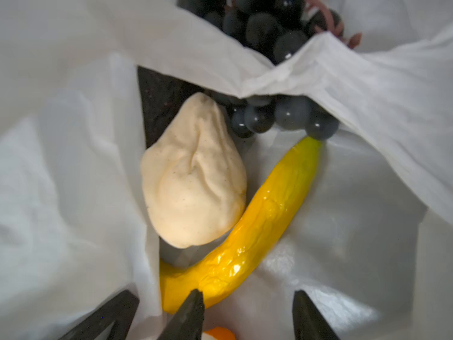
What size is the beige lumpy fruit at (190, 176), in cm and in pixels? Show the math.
Actual size ≈ 7.2 cm
Edge pixels: (169, 125), (216, 238)
Size in the image = √((216 - 169)² + (238 - 125)²) = 122 px
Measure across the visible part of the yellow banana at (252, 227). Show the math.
Actual size ≈ 14.2 cm
Edge pixels: (162, 306), (315, 173)
Size in the image = √((315 - 162)² + (306 - 173)²) = 203 px
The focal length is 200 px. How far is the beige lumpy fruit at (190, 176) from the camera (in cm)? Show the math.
Depth = focal length · actual size / size in the image = 200 · 7.2 / 122 = 11.8 cm
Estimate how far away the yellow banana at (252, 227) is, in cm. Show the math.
Depth = focal length · actual size / size in the image = 200 · 14.2 / 203 = 14.0 cm
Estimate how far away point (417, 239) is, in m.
0.113
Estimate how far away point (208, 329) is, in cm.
17.0
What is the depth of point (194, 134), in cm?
12.3
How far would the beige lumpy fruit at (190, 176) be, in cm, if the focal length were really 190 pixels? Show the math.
Depth = focal length · actual size / size in the image = 190 · 7.2 / 122 = 11.2 cm
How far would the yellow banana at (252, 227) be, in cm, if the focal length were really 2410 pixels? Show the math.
Depth = focal length · actual size / size in the image = 2410 · 14.2 / 203 = 168.6 cm
